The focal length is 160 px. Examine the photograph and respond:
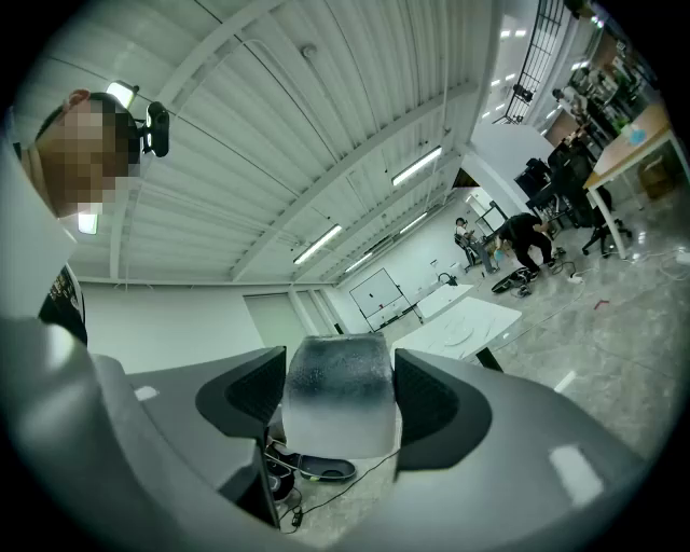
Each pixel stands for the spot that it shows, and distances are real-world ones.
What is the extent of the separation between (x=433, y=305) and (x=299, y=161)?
275.6 centimetres

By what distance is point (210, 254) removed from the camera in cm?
211.0

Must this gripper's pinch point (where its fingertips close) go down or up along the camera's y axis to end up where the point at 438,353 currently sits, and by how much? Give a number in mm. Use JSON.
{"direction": "down", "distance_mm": 353}

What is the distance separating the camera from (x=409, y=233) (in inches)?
205.28

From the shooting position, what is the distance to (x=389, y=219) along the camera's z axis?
4.744 meters

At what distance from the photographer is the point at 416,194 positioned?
4.261 meters

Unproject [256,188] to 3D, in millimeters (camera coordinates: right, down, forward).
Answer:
(-1070, -1010, 1729)

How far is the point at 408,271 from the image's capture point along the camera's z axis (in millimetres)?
5193

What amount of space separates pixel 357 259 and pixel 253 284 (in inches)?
124.15

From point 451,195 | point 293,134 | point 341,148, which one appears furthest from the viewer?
point 451,195

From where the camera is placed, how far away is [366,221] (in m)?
3.925

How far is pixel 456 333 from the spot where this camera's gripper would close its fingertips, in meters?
0.904

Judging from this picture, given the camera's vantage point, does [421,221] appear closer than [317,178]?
No

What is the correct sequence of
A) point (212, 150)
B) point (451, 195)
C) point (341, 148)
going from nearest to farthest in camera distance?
point (212, 150) < point (341, 148) < point (451, 195)

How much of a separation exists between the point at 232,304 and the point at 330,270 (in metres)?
3.192

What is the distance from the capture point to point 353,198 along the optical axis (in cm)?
305.8

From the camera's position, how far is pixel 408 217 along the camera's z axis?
15.936 ft

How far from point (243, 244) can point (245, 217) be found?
2.126ft

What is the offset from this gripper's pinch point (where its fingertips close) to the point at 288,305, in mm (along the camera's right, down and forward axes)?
(-1523, 931, 4228)

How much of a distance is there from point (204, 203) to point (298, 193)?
1239 millimetres

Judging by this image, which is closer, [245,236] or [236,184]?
[236,184]

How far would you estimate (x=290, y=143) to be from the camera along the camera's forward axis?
1.487 meters

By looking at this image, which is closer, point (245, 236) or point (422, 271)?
point (245, 236)

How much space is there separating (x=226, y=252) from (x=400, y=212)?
4697 millimetres

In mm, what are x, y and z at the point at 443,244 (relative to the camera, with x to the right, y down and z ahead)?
(3362, -878, 4906)

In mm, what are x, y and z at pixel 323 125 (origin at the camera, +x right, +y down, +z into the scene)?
(-219, -1642, 1473)

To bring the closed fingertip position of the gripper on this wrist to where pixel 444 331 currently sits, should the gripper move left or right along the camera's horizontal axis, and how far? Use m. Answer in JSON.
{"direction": "right", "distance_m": 0.613}
